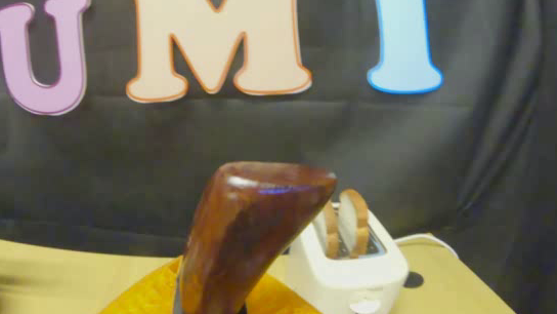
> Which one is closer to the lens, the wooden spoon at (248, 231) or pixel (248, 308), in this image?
the wooden spoon at (248, 231)
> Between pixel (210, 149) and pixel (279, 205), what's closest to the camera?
pixel (279, 205)
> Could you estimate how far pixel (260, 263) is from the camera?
3.2 inches
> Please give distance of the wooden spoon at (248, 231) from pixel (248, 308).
2.0 inches
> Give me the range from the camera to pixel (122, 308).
3.6 inches
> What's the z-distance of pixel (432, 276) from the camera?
23.5 inches
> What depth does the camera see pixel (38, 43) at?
21.6 inches
